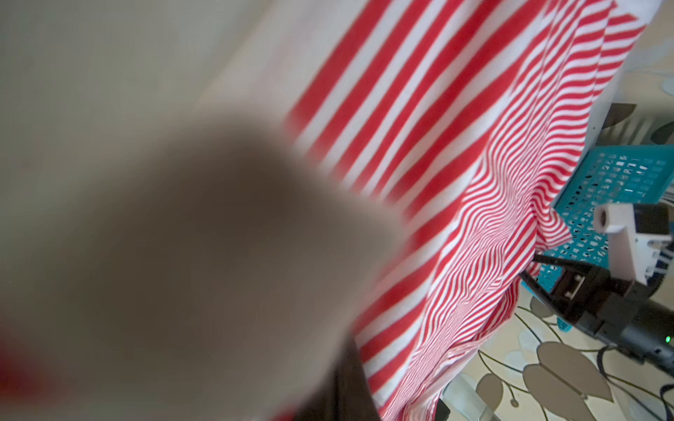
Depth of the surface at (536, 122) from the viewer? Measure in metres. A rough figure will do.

~0.15 metres.

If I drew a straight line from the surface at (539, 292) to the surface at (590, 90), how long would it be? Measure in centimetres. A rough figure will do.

~24 centimetres.

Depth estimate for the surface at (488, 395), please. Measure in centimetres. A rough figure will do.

~63 centimetres.

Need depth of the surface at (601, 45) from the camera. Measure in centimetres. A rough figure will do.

~16 centimetres.

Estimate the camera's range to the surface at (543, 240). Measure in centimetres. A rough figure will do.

~26 centimetres.

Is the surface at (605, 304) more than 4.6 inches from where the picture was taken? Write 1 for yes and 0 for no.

1

